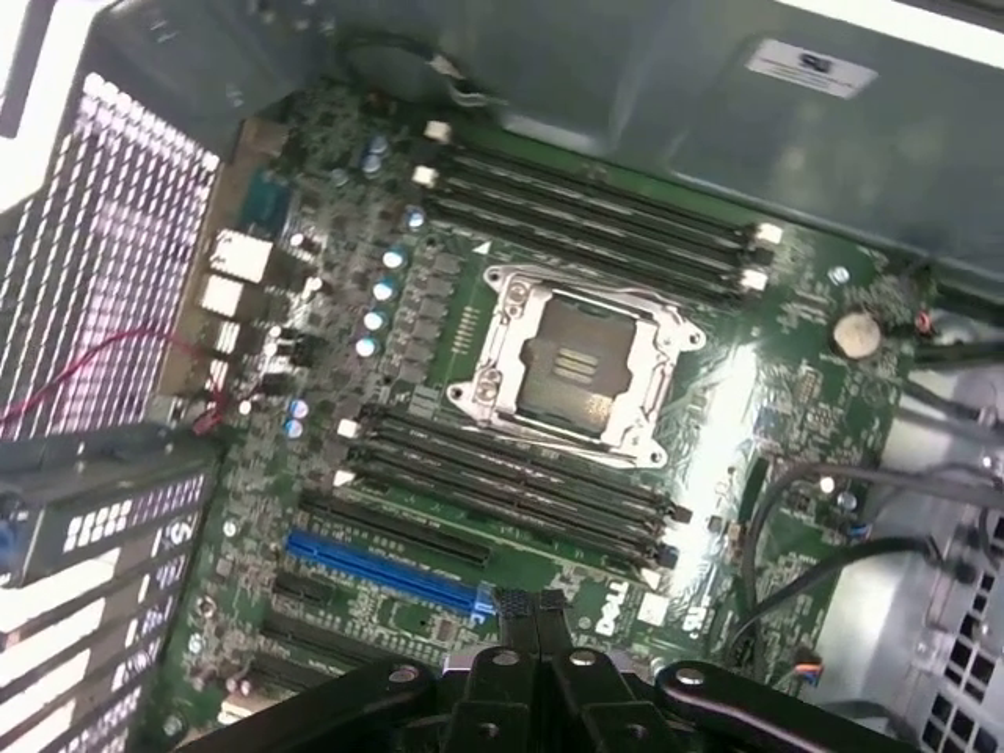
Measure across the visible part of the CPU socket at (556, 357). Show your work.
Physical size ~ 8.4 cm
Opposite edges: (486, 335), (666, 392)
Size in the image = sqrt((666 - 486)**2 + (392 - 335)**2) = 189 px
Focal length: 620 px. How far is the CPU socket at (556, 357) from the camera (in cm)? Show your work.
Depth = focal length * physical size / size in the image = 620 * 8.4 / 189 = 27.6 cm
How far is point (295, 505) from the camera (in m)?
0.29
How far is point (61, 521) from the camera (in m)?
0.19
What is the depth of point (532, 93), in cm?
24.0
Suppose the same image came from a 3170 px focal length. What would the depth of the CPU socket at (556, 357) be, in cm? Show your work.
Depth = focal length * physical size / size in the image = 3170 * 8.4 / 189 = 140.9 cm
